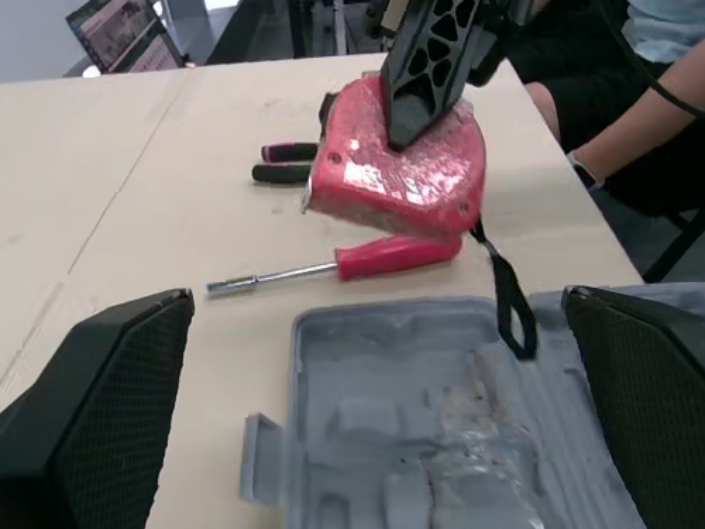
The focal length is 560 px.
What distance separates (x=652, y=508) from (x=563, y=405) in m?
0.196

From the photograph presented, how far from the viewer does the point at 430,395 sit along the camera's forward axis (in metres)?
0.282

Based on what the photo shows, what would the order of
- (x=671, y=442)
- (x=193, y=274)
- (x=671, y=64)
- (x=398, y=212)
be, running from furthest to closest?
(x=671, y=64)
(x=193, y=274)
(x=398, y=212)
(x=671, y=442)

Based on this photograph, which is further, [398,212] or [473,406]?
[473,406]

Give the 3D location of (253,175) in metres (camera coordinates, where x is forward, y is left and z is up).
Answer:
(0.470, 0.086, 0.076)

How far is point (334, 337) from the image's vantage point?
0.315 m

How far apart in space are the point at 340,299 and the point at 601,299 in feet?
0.874

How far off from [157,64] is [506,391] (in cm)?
96.9

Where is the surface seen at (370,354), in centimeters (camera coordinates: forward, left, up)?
(30.5, -0.9, -5.0)

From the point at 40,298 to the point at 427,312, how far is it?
266mm

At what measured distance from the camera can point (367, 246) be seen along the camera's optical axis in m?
0.366

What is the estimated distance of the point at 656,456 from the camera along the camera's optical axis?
0.075 meters

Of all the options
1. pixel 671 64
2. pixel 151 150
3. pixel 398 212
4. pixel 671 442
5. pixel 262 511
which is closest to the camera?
pixel 671 442

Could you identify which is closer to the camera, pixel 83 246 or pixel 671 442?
pixel 671 442

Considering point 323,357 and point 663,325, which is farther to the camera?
point 323,357

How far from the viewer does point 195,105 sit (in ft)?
2.031

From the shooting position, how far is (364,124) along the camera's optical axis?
184mm

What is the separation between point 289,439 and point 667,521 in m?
0.194

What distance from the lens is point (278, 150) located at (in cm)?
49.4

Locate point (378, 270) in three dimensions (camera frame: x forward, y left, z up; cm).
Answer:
(36.5, -1.6, -0.4)

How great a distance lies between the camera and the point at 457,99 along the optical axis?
7.72 inches

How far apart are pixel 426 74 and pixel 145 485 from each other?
15.6 centimetres

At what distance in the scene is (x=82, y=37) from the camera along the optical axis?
83.9 cm
